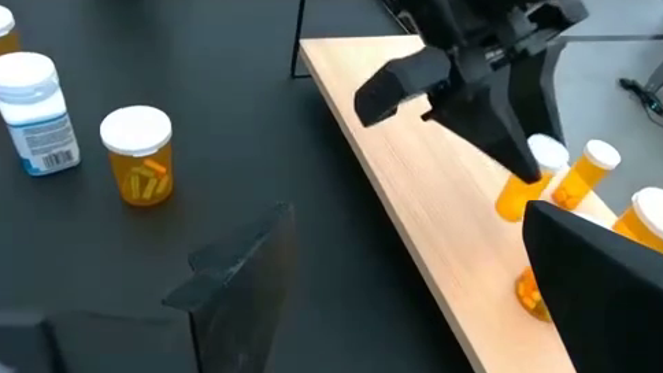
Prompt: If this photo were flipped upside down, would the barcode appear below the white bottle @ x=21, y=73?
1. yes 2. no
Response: 2

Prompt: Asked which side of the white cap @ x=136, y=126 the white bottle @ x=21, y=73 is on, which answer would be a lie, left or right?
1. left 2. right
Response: 2

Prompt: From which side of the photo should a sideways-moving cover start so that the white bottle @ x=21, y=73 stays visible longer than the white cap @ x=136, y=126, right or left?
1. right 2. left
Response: 1

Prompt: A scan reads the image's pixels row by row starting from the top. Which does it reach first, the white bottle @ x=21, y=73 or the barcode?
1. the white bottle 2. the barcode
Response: 1

